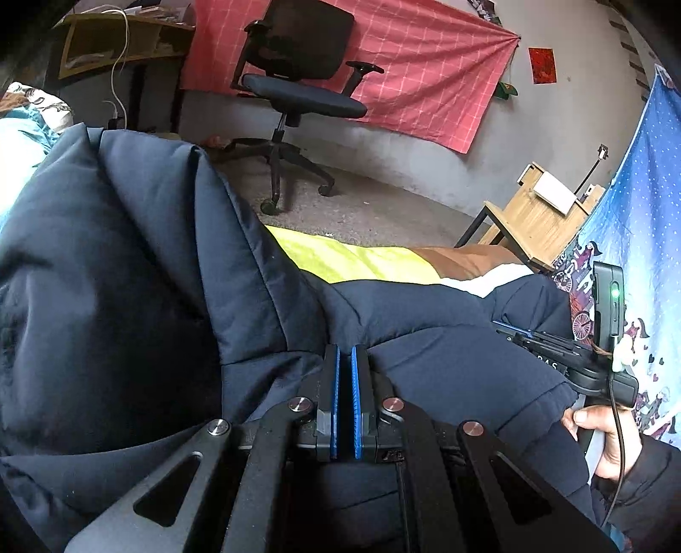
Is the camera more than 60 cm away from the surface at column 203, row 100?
yes
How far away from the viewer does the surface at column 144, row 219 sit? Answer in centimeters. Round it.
10
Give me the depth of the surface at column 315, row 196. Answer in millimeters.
1228
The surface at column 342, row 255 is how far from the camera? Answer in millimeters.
250
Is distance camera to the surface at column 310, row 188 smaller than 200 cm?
yes
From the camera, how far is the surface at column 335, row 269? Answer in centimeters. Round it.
23
